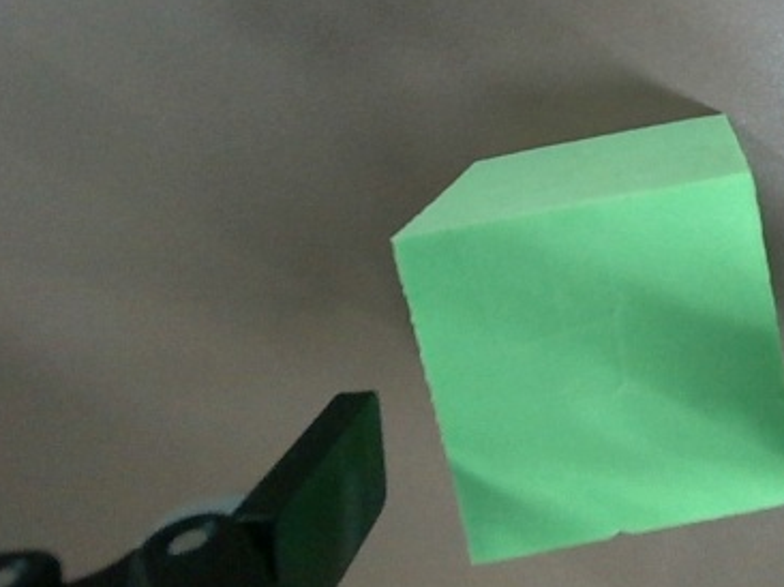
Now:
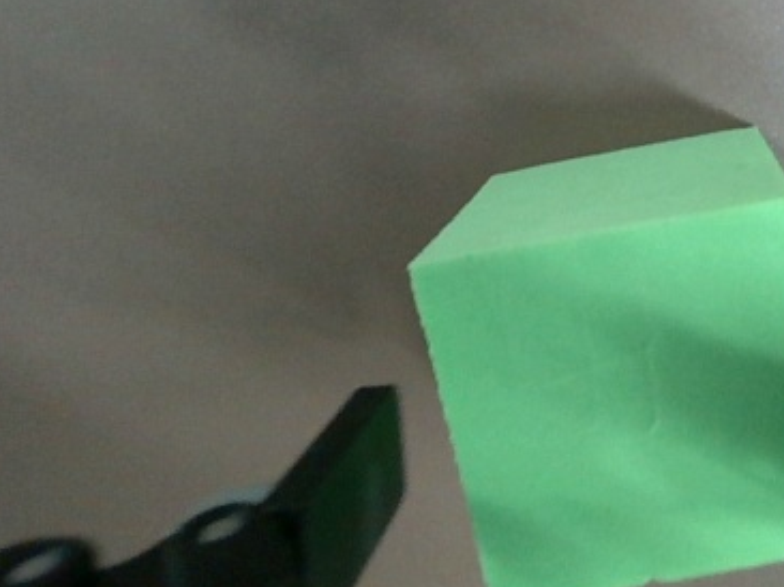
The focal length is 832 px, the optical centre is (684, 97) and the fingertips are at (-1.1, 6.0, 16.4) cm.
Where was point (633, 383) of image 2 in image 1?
[601, 346]
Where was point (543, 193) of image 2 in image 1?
[520, 175]
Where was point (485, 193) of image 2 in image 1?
[467, 176]
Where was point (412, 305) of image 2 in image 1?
[395, 275]
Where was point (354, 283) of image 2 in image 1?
[345, 265]
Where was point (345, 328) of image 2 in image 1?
[337, 307]
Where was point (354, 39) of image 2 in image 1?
[343, 32]
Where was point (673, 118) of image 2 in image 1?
[647, 107]
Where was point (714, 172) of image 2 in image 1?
[679, 153]
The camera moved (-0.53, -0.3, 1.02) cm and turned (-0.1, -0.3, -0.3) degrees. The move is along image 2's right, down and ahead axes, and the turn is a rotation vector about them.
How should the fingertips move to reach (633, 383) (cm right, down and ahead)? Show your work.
In image 1: (601, 346)
Lens distortion: small
Corrected for the turn = (601, 346) rotated by (0.1, 0.3, 0.3) degrees = (604, 344)
Shift in y = 344 - 383 = -39 px
Pixels from centre = 344 - 97 = 247 px
Depth = (focal length · move down - pixels from centre · move ahead) / shift = (832 · (-0.3) - 247 · 1.02) / (-39) = (-249.6 - 251.94) / (-39) = -501.54 / (-39) = 12.9 cm
Right of the camera = (x - centre x) · depth / focal length = (633 - 684) · 12.9 / 832 = -0.8 cm
Down from the camera = (y - centre y) · depth / focal length = (383 - 97) · 12.9 / 832 = 4.4 cm
From the fingertips = (right, down, depth) - fingertips = (-0.8, 4.4, 12.9) - (-1.1, 6.0, 16.4) = (0.3, -1.6, -3.5) cm
Between the fingers? no
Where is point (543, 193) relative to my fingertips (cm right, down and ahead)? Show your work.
In image 1: (520, 175)
Lens distortion: small
Corrected for the turn = (520, 175) rotated by (0.1, 0.3, 0.3) degrees = (524, 173)
Shift in y = 173 - 193 = -20 px
Pixels from centre = 173 - 97 = 76 px
Depth = (focal length · move down - pixels from centre · move ahead) / shift = (832 · (-0.3) - 76 · 1.02) / (-20) = (-249.6 - 77.52) / (-20) = -327.12 / (-20) = 16.4 cm
Right of the camera = (x - centre x) · depth / focal length = (543 - 684) · 16.4 / 832 = -2.8 cm
Down from the camera = (y - centre y) · depth / focal length = (193 - 97) · 16.4 / 832 = 1.9 cm
From the fingertips = (right, down, depth) - fingertips = (-2.8, 1.9, 16.4) - (-1.1, 6.0, 16.4) = (-1.7, -4.1, 0.0) cm
Between the fingers? no
